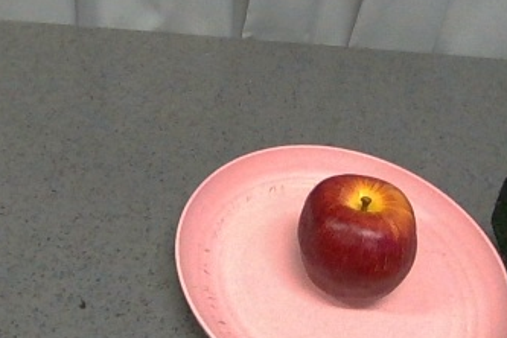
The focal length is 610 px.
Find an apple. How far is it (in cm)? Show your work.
Location: (357, 223)
Opposite edges: (357, 175), (357, 303)
Apparent size = 303 - 175 = 128 px
Actual size ~ 8.3 cm
Depth = focal length * actual size / apparent size = 610 * 8.3 / 128 = 39.6 cm
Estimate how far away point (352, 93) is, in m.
0.65
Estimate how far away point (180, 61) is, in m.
0.69
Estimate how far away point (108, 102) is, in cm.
61.4
